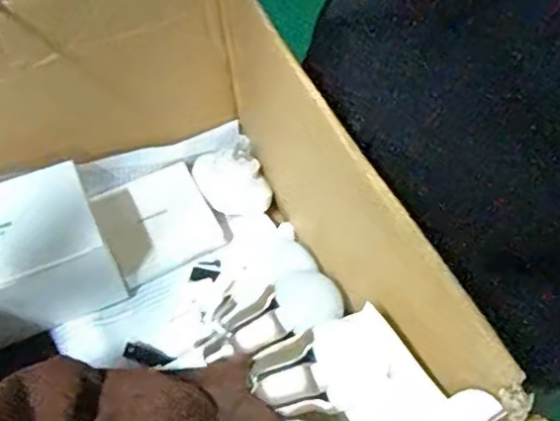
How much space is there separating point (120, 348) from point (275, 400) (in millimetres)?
171

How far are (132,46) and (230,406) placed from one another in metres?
0.287

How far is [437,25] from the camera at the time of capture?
33.5 cm

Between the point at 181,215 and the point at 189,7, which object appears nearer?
the point at 189,7

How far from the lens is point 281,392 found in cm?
39.0

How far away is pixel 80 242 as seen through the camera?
1.517 ft

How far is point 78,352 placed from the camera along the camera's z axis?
501mm

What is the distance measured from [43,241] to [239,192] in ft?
0.632

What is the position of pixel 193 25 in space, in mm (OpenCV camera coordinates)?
(-67, -143, 506)

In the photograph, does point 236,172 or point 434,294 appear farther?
point 236,172

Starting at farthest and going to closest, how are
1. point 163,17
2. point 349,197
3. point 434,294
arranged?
point 163,17 > point 349,197 > point 434,294

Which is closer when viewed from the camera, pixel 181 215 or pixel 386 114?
pixel 386 114

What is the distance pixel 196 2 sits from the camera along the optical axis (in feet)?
1.622

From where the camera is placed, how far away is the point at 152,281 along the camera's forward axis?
0.538 metres

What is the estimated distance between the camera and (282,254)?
1.832 ft

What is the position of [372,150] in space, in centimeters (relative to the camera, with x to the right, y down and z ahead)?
(5.2, -3.3, 35.7)

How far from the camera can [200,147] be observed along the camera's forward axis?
596 mm

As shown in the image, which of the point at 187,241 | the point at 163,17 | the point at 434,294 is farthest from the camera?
the point at 187,241

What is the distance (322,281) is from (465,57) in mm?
196

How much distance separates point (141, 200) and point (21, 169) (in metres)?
0.102

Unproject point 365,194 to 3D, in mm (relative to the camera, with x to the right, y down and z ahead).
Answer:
(58, -10, 423)

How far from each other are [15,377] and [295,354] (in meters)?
0.183

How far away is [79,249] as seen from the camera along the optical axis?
46.0 cm
